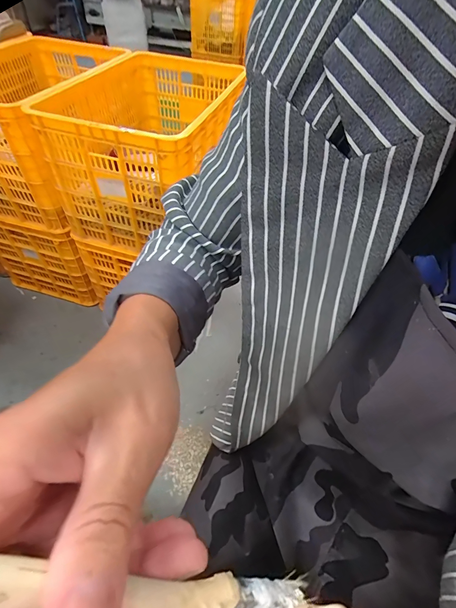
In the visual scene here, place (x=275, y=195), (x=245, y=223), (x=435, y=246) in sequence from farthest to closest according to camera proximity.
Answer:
(x=245, y=223), (x=275, y=195), (x=435, y=246)

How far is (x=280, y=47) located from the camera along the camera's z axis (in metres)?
0.17

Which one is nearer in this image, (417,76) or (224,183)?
(417,76)

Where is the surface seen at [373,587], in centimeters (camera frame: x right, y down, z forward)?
(12.4, 24.1, 27.6)

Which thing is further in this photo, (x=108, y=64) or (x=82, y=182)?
(x=108, y=64)

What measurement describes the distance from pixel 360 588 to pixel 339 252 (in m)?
0.29

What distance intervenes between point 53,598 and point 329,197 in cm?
18.8

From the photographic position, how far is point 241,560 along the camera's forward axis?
12.17 inches

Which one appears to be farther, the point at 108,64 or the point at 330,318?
the point at 108,64

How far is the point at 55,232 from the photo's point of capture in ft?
3.58

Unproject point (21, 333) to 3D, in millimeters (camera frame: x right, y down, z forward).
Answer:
(-840, 121, 1326)

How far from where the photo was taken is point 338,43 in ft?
0.49

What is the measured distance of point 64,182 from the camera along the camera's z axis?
91.3 centimetres

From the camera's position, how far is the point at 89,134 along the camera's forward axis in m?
0.77

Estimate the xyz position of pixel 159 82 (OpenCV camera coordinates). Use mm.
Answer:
(-245, -795, 1166)

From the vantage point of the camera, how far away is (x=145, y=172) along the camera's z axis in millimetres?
825

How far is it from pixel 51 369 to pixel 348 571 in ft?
3.97

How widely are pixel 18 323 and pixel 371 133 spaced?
5.006 feet

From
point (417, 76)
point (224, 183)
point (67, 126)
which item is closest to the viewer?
point (417, 76)

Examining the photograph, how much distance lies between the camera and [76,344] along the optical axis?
4.308ft

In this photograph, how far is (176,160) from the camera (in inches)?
29.46

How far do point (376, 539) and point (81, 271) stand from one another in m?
1.24

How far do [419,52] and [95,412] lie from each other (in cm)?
18.7
